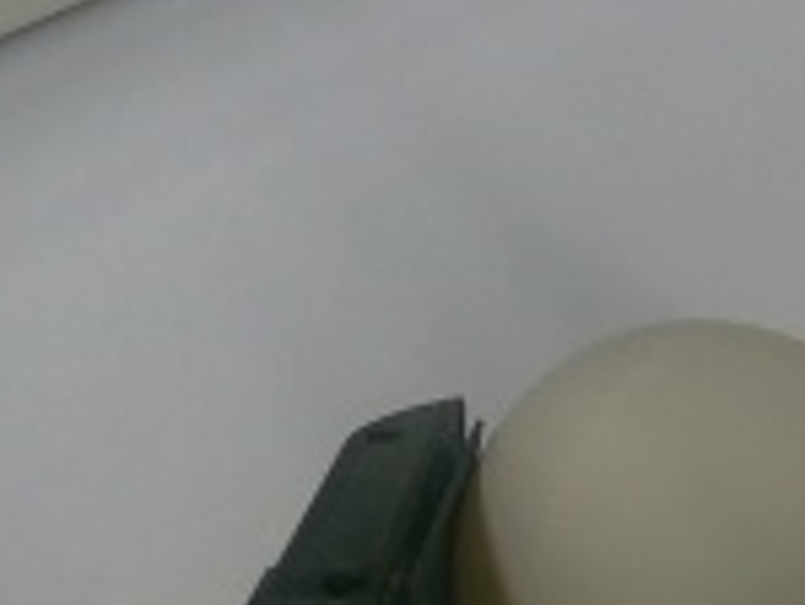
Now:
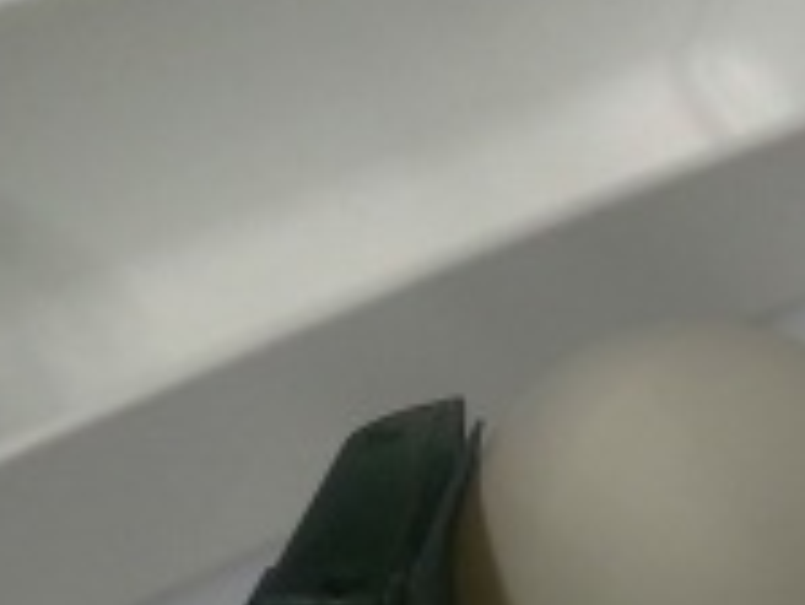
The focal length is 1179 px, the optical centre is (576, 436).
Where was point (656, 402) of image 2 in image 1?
moved
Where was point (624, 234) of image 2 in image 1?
out of view
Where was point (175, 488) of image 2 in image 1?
out of view
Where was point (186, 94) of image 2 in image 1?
out of view
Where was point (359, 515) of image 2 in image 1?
on the gripper
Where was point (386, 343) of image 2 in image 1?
out of view
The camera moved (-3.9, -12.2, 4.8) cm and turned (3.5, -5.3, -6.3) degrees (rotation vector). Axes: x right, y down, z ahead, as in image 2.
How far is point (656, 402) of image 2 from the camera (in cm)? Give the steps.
In image 1: it moved, so can't triangulate
Depth ≈ 9.0 cm
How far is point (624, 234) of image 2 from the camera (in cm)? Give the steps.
In image 1: out of view, so can't triangulate
Depth ≈ 22.6 cm
